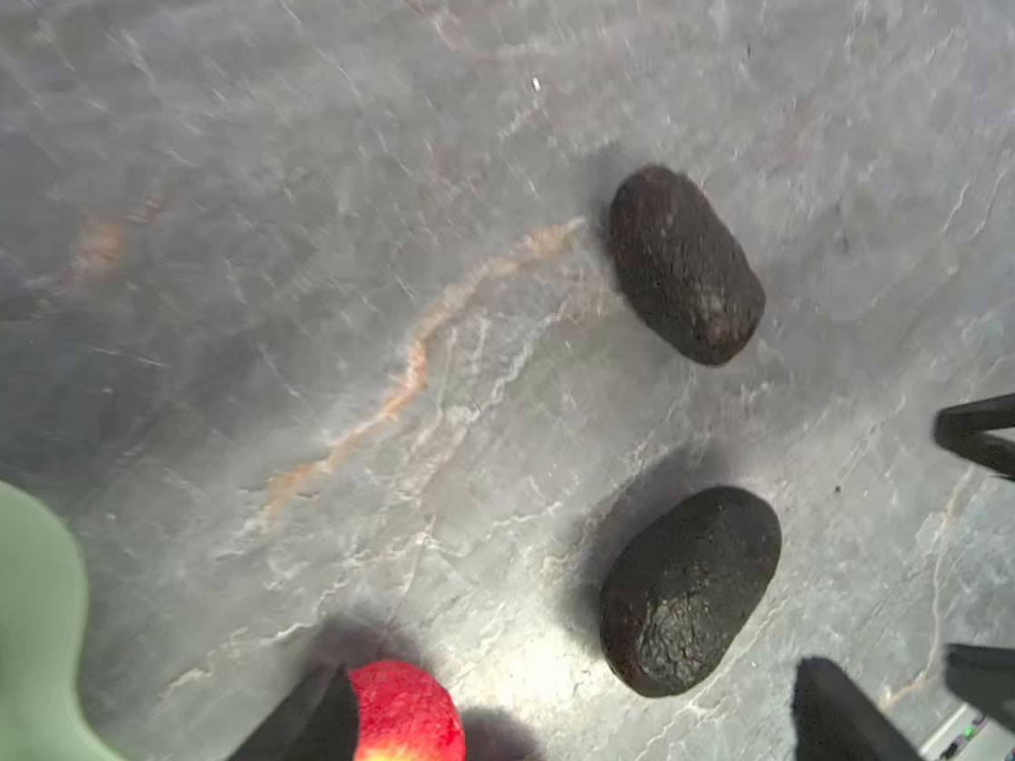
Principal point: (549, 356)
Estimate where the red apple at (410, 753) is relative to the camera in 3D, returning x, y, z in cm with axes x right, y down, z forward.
(-4.6, 11.4, 18.7)
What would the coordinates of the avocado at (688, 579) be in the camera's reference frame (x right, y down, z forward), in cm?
(4.8, 7.9, 23.0)
